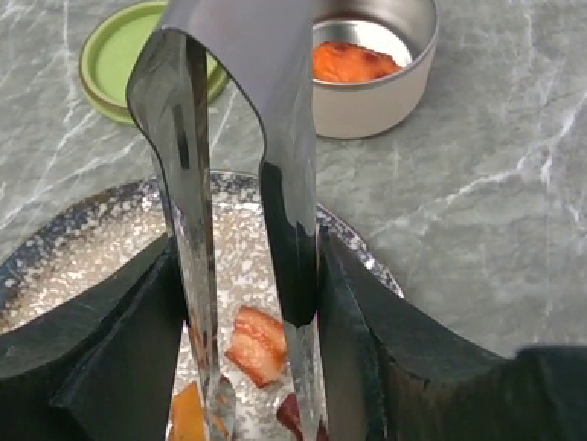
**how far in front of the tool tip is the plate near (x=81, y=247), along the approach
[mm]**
120 millimeters.

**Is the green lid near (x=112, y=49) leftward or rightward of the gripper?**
Left.

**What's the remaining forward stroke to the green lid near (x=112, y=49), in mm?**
283 millimeters.

